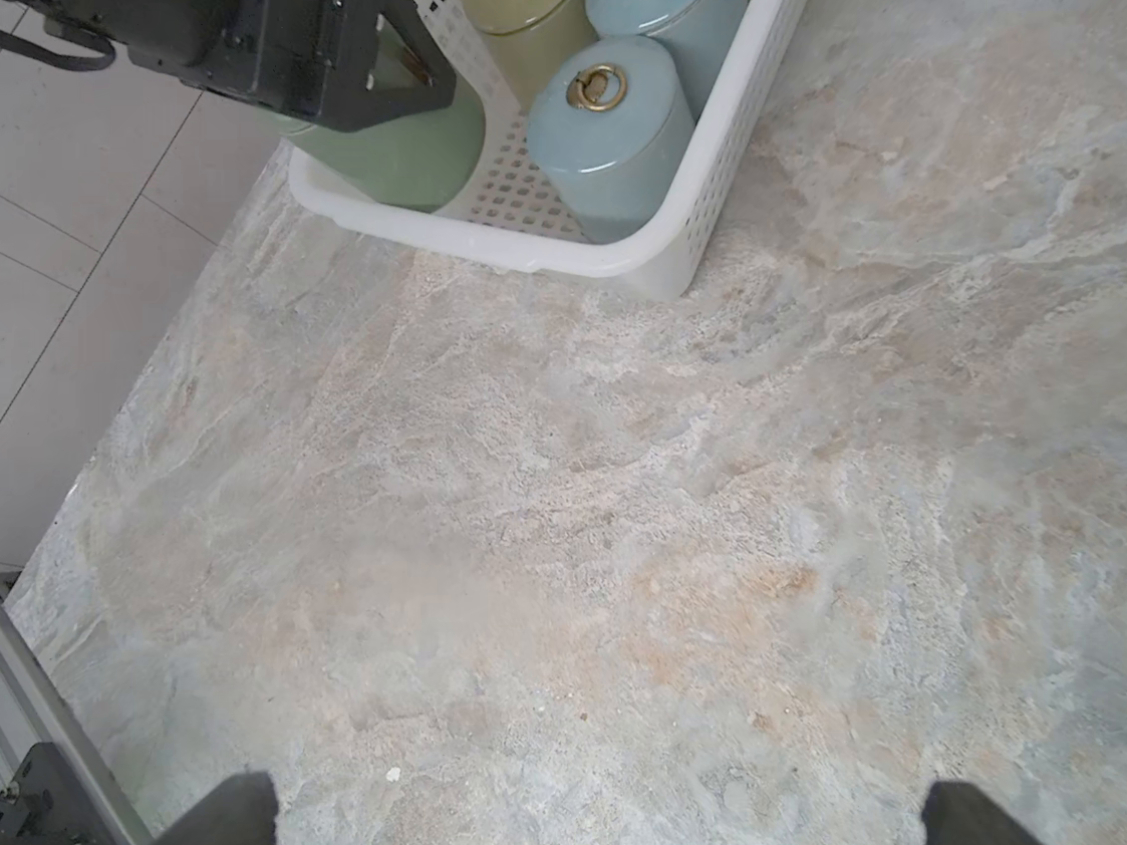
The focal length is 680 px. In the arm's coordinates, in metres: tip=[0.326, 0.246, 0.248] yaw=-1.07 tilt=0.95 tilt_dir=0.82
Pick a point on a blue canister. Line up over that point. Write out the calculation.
Blue canister: pixel (607, 112)
Where the gripper would land: (821, 760)
Error right in the image ≈ -0.054 m
Error up in the image ≈ 0.269 m
Image right, in the arm's axes = (cos(yaw), sin(yaw)) = (cos(-1.07), sin(-1.07)) = (0.480, -0.877)
Image up, in the arm's axes = (-sin(yaw), cos(yaw)) = (0.877, 0.480)
Move = error right * image right + error up * image up = -0.054 * (0.480, -0.877) + 0.269 * (0.877, 0.480) = (0.210, 0.176) m
Goal = tip + move = (0.326, 0.246) + (0.210, 0.176) = (0.536, 0.422) m
Distance to move = sqrt(0.210^2 + 0.176^2) = 0.274 m
Lined up to begin with (within 0.02 m)? 0.274 >= 0.02, so no
